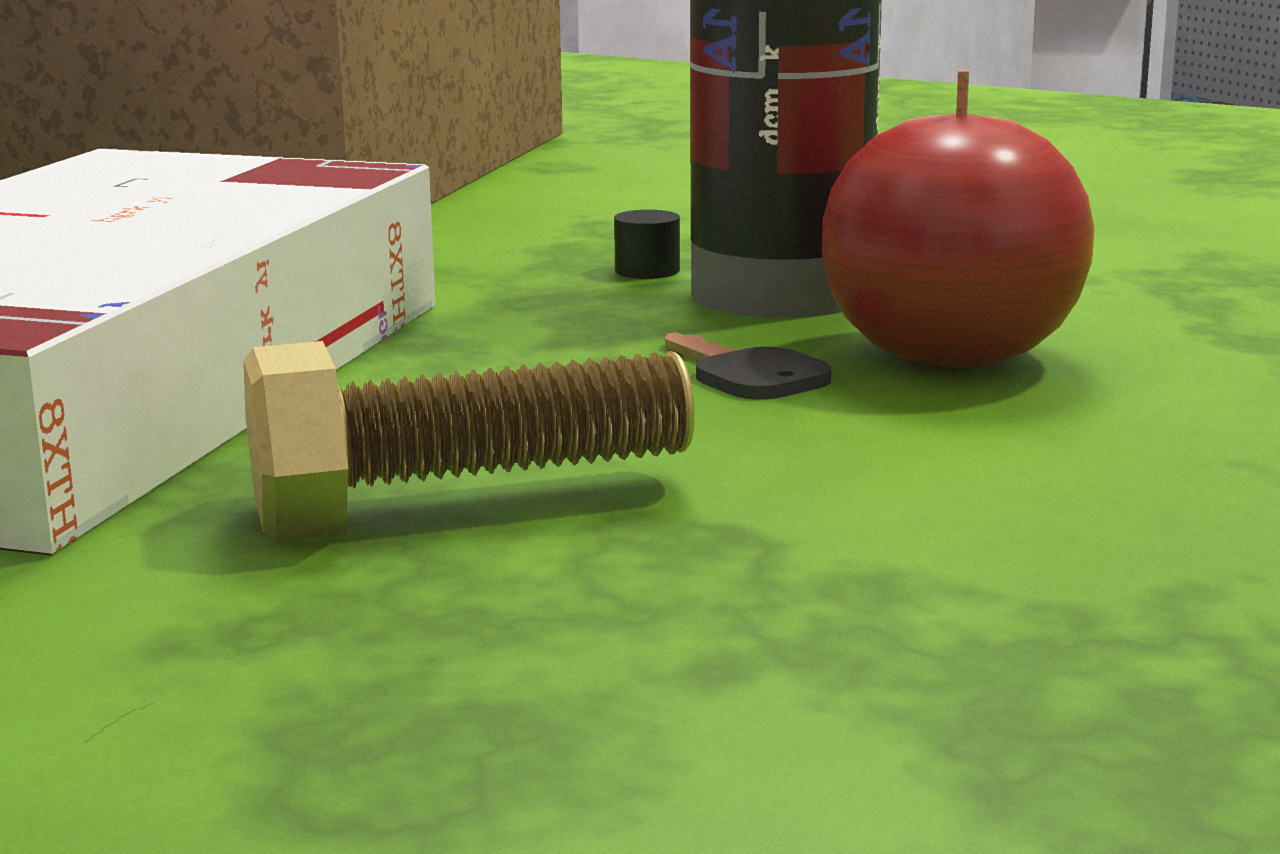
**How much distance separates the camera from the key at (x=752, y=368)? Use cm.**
42.1 cm

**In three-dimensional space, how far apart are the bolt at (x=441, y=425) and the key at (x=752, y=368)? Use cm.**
10.3 cm

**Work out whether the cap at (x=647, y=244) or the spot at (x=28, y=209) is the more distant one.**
The cap at (x=647, y=244)

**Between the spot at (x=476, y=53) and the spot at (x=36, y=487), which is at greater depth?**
The spot at (x=476, y=53)

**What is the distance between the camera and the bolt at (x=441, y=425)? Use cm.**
33.9 cm

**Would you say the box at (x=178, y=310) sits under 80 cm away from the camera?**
Yes

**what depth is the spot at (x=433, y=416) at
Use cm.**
33.7 cm

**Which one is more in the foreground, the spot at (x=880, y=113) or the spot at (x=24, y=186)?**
The spot at (x=24, y=186)

